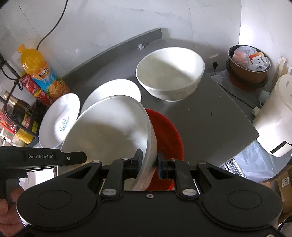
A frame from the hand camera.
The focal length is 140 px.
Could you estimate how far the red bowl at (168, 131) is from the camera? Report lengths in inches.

8.2in.

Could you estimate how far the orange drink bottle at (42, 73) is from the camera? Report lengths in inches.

13.2in.

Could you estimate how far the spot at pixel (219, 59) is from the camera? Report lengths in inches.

29.0in.

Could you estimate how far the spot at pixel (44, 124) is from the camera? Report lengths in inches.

15.1in.

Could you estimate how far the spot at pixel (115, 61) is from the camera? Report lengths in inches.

19.4in.

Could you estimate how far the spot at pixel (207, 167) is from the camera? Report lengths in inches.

3.1in.

